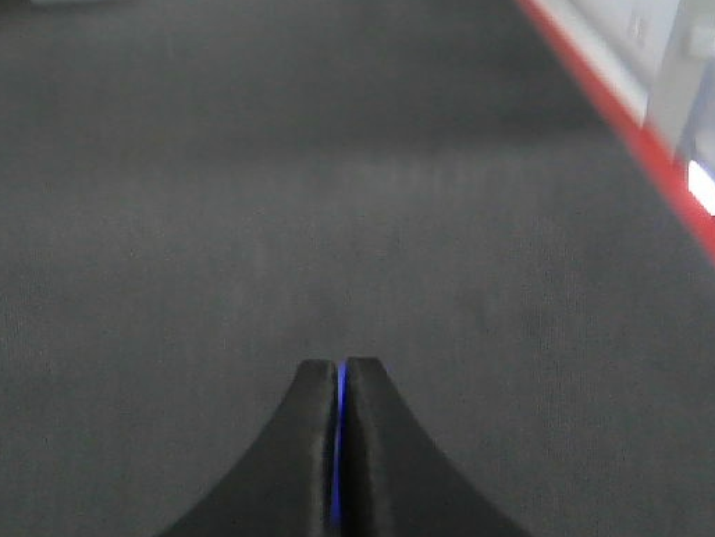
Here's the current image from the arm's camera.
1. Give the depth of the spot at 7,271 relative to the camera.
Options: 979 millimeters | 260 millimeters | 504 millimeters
504 millimeters
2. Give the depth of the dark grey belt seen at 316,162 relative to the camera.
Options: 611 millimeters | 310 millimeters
611 millimeters
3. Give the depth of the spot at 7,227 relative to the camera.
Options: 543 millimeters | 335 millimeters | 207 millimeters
543 millimeters
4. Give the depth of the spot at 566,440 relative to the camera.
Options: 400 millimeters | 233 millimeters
400 millimeters
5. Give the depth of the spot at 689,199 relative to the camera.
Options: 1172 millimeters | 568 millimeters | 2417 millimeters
568 millimeters
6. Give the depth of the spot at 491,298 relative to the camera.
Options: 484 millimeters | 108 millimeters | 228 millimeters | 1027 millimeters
484 millimeters
